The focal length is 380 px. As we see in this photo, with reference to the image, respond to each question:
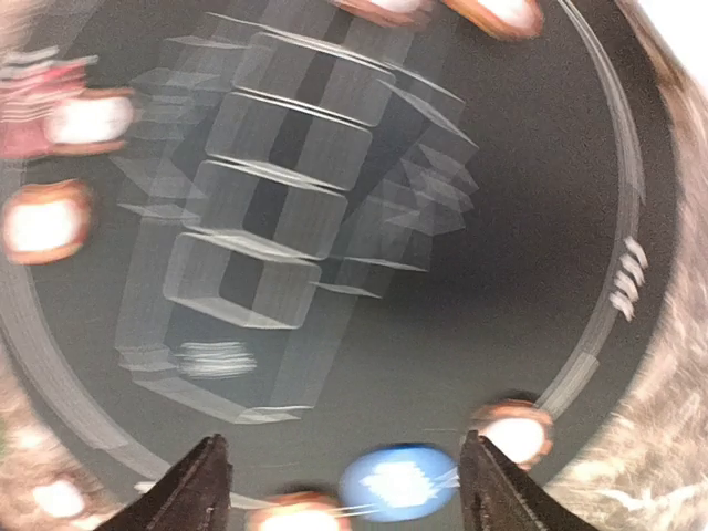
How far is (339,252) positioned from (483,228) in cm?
7.3

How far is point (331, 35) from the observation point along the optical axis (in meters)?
0.177

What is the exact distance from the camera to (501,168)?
0.179 m

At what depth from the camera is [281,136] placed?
0.179 meters

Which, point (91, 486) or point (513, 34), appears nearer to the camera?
point (513, 34)

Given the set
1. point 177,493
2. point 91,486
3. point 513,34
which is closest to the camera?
point 177,493

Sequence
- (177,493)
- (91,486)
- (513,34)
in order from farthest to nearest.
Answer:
(91,486)
(513,34)
(177,493)

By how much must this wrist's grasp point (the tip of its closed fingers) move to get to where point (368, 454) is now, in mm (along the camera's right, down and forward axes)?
(13, 47, 88)

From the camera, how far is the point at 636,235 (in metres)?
0.180

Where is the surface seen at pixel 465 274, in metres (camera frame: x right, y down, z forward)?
(0.060, 0.004, 0.180)

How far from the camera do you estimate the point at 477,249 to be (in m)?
0.180

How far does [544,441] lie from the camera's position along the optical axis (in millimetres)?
175

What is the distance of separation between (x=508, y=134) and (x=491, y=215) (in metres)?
0.045

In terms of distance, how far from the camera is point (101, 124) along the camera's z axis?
0.171 meters

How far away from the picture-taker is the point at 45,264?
0.180 m

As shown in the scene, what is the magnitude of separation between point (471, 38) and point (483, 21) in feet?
0.043

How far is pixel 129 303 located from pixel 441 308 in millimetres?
162

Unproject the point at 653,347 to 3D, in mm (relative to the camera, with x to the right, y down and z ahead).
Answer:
(198, 52, 183)

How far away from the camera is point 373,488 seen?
0.179 meters

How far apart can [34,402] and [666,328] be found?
41.8cm

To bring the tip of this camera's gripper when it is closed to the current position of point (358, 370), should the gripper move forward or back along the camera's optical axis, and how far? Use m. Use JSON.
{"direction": "forward", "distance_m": 0.088}

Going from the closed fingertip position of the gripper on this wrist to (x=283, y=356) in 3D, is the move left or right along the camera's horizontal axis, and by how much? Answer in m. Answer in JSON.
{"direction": "left", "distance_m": 0.030}

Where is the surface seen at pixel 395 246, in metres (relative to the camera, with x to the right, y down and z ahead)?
(0.025, -0.010, 0.180)

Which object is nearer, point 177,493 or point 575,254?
point 177,493

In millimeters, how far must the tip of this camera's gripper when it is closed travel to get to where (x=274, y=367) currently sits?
94

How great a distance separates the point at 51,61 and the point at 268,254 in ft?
0.684
